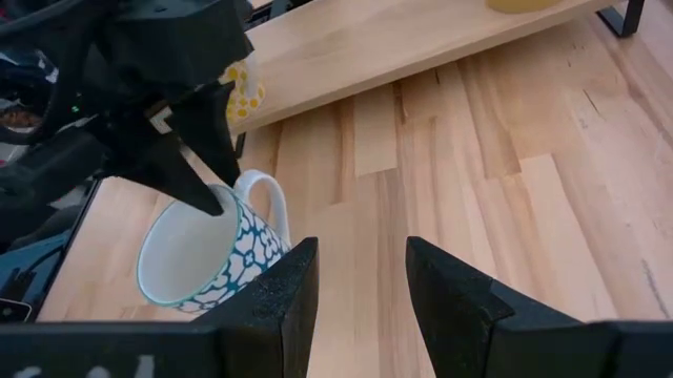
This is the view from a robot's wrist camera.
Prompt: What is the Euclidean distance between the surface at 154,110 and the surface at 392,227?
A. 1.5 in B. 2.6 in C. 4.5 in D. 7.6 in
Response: D

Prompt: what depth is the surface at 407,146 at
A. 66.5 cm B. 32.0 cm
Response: B

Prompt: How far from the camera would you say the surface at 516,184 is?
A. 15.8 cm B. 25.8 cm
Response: B

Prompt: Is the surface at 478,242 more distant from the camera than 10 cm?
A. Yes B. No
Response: A

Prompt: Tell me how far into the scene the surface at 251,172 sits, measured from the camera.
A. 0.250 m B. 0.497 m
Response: A

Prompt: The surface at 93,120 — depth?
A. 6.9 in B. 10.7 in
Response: A

